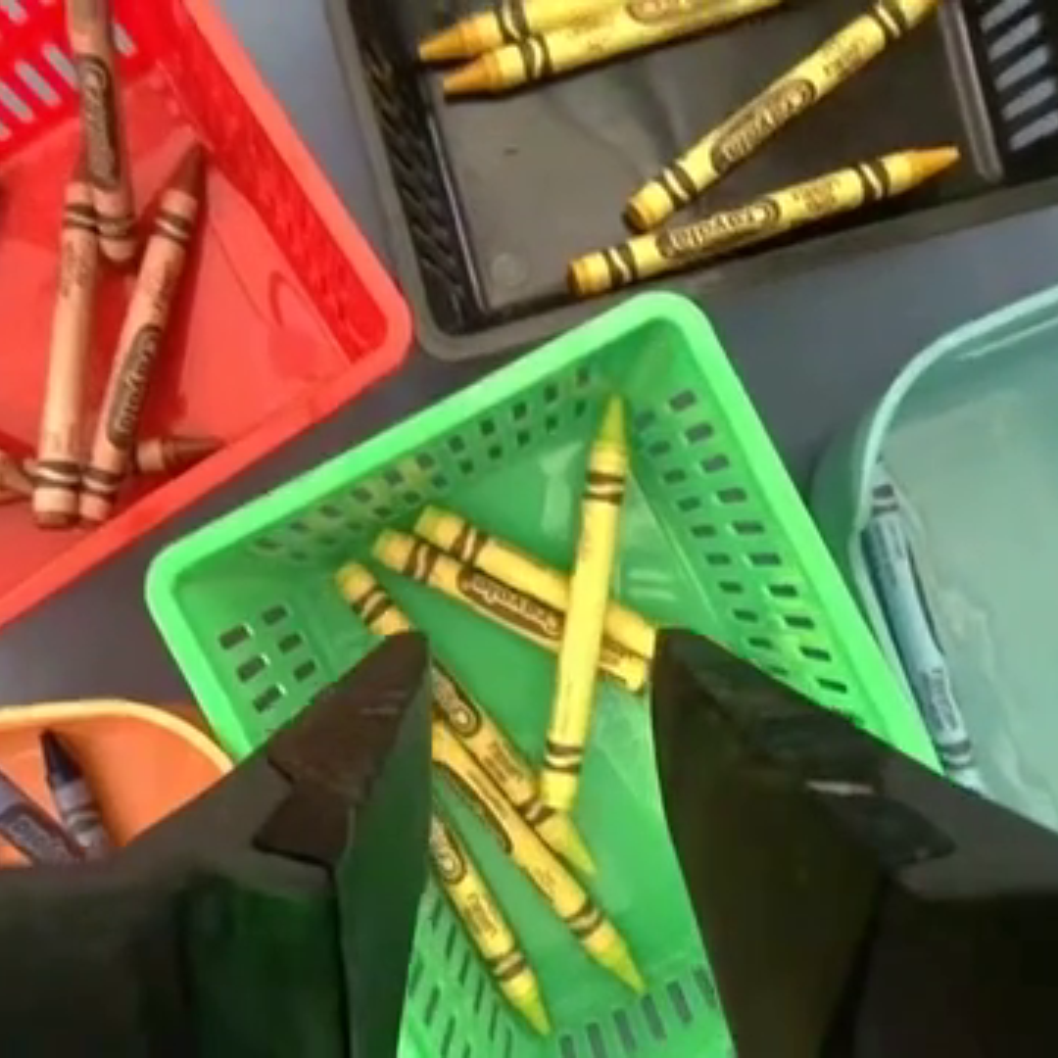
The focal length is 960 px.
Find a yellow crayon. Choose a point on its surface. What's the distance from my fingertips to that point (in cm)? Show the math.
Where the fingertips would meet: at (539, 686), depth ≈ 10.9 cm
Yellow crayon: at (883, 177), depth ≈ 21.4 cm
Ahead = object depth - fingertip depth = 21.4 - 10.9 = 10.5 cm
Right of the fingertips ≈ 8.8 cm
Down from the fingertips ≈ -9.6 cm
Distance = sqrt(ahead^2 + right^2 + down^2) = sqrt(10.5^2 + 8.8^2 + (-9.6)^2) = 16.7 cm
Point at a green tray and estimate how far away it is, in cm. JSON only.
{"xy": [727, 568], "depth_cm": 20.6}
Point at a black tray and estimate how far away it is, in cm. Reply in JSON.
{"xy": [509, 171], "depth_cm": 22.2}
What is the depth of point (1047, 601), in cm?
22.0
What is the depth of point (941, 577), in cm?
22.2
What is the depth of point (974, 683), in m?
0.221
